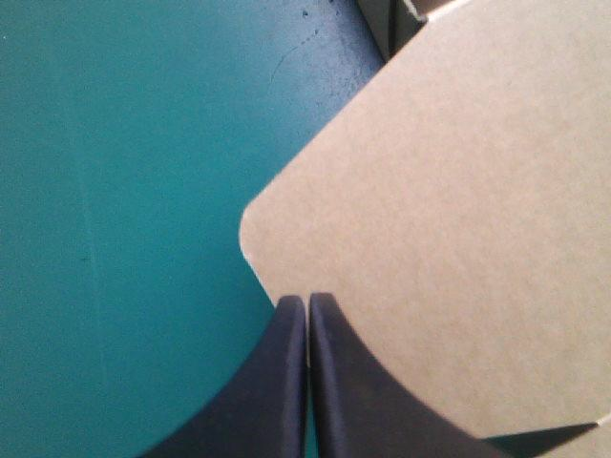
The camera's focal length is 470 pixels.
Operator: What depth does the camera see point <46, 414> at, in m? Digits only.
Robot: 0.292
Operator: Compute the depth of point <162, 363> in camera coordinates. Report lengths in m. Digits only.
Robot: 0.278
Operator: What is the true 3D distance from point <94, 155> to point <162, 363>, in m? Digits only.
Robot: 0.133
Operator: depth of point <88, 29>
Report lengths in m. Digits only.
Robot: 0.298
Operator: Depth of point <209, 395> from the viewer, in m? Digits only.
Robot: 0.271
